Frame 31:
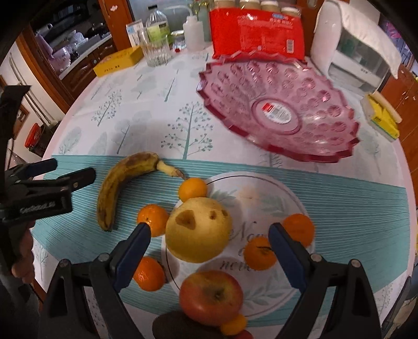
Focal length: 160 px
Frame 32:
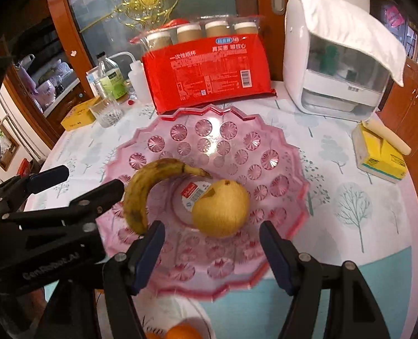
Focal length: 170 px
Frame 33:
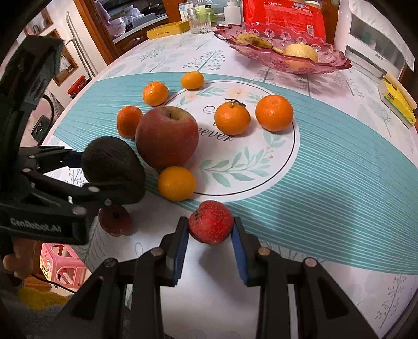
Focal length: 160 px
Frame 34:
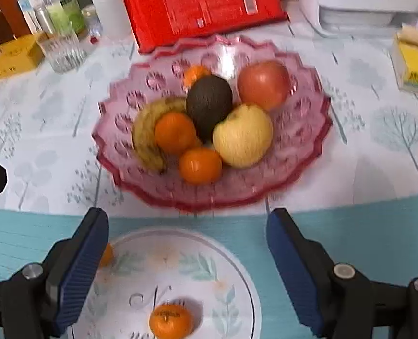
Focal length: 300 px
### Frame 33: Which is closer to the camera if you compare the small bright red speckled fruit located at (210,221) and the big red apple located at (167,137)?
the small bright red speckled fruit

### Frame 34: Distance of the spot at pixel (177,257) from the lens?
about 30.3 centimeters

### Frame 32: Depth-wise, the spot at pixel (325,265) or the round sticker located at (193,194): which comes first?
the spot at pixel (325,265)

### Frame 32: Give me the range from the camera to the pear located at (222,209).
about 17.4 centimeters

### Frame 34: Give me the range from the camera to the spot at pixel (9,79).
about 55.7 centimeters

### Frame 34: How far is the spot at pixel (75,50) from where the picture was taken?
about 51.4 centimeters

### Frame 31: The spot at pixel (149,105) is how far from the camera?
about 28.9 centimeters

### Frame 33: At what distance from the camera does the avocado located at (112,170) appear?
about 11.3 centimeters

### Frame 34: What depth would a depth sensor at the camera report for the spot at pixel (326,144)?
about 35.6 centimeters

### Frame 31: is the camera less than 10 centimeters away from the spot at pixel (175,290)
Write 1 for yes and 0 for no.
0

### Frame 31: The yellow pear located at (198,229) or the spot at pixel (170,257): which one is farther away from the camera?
the spot at pixel (170,257)

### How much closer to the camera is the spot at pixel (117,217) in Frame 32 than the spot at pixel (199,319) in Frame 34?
6.8 centimeters

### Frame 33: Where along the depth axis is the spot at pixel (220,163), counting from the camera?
about 17.0 centimeters

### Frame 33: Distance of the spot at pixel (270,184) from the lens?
about 15.2 centimeters

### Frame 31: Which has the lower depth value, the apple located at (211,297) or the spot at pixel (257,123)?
the apple located at (211,297)

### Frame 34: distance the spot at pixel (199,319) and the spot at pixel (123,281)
about 9.1 centimeters

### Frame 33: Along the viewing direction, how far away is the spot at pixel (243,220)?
about 14.3 centimeters

